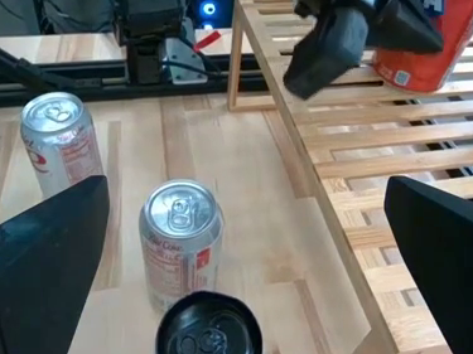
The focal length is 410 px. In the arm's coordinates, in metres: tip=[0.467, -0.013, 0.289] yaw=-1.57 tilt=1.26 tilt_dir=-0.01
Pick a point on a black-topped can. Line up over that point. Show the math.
Black-topped can: pixel (211, 331)
Going straight down, the gripper lands: below the picture
Error right in the picture: about -0.010 m
Error up in the picture: about 0.025 m
Picture right, in the arm's axes = (cos(yaw), sin(yaw)) = (cos(-1.57), sin(-1.57)) = (0.001, -1.000)
Picture up, in the arm's axes = (-sin(yaw), cos(yaw)) = (1.000, 0.001)
Move = error right * picture right + error up * picture up = -0.010 * (0.001, -1.000) + 0.025 * (1.000, 0.001) = (0.025, 0.010) m
Goal = tip + move = (0.467, -0.013) + (0.025, 0.010) = (0.492, -0.003) m
Distance to move = sqrt(0.025^2 + 0.010^2) = 0.027 m
Already lined up (within 0.02 m)? 0.027 >= 0.02, so no
